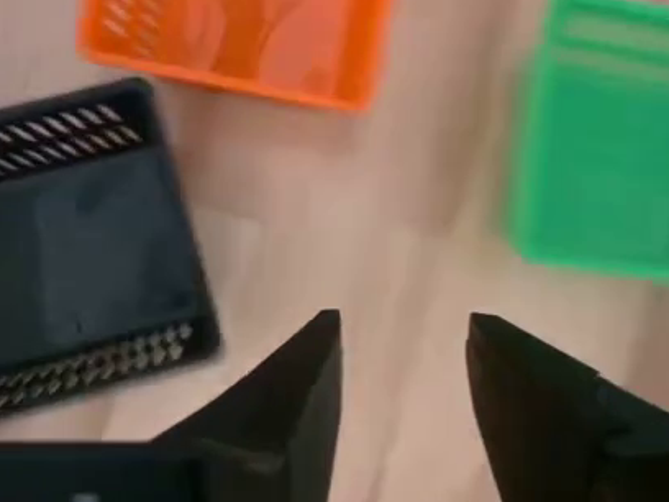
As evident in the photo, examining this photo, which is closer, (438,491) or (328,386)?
(328,386)

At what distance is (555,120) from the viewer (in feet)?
0.868

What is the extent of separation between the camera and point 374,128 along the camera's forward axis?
26.0 cm

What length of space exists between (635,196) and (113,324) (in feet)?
0.881

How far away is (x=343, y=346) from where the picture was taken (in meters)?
0.262

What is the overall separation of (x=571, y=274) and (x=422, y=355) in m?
0.088

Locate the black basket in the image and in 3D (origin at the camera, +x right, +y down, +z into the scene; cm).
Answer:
[4,251], at (-15.1, 0.0, 24.9)

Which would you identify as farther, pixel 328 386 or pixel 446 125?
pixel 446 125

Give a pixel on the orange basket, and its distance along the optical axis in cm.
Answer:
(241, 13), 25.3 cm

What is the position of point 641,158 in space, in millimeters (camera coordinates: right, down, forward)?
(162, -49, 268)

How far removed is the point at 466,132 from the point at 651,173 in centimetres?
10.3

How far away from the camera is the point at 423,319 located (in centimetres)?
26.4

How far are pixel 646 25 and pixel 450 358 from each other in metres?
0.176

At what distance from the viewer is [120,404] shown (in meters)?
0.256

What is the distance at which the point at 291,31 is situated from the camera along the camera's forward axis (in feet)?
0.835

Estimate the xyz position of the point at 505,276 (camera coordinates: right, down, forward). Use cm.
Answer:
(8.8, 1.3, 26.6)

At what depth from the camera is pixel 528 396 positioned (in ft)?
0.249

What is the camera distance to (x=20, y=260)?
250 mm

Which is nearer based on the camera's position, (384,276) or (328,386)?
(328,386)
